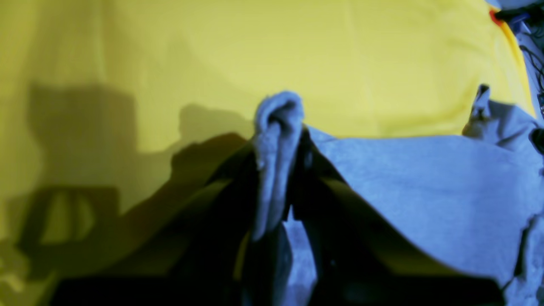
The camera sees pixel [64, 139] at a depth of 11 cm.
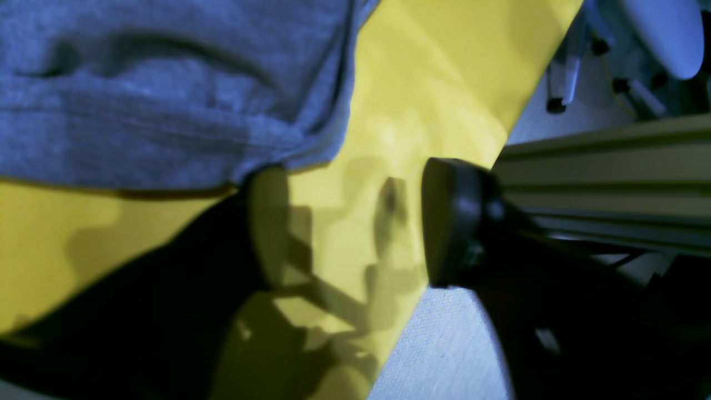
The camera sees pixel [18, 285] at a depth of 10 cm.
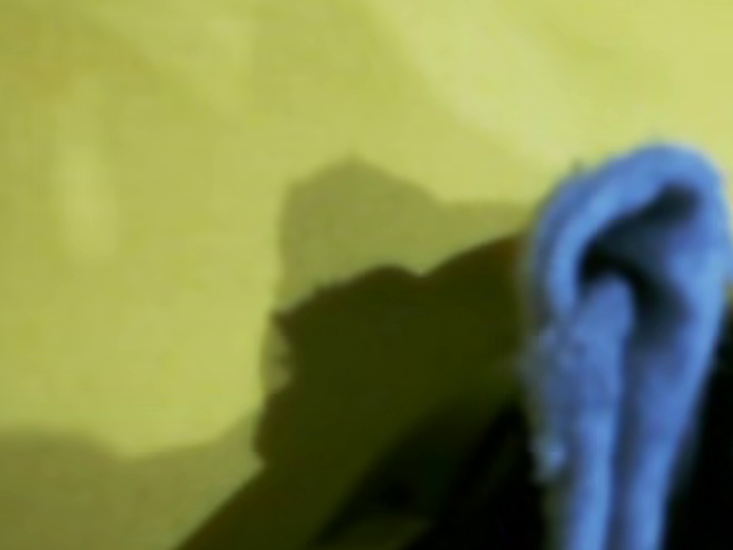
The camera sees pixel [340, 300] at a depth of 14 cm.
